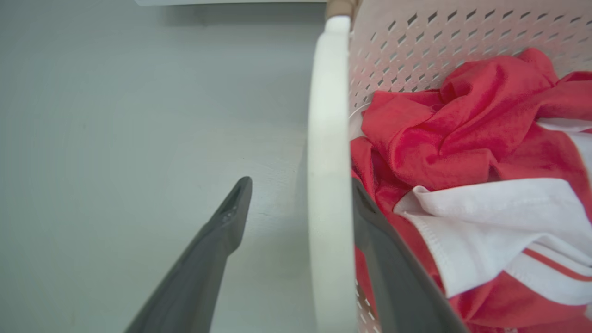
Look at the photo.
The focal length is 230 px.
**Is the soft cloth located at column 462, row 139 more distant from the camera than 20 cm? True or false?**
False.

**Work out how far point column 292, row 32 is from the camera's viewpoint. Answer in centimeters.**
24.7 cm.

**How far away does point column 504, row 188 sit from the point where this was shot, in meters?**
0.117 m.

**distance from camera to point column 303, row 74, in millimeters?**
243 mm.

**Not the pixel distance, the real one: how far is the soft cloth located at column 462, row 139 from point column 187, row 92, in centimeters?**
25.6 cm.

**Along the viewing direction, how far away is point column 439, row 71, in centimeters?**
17.1 cm.

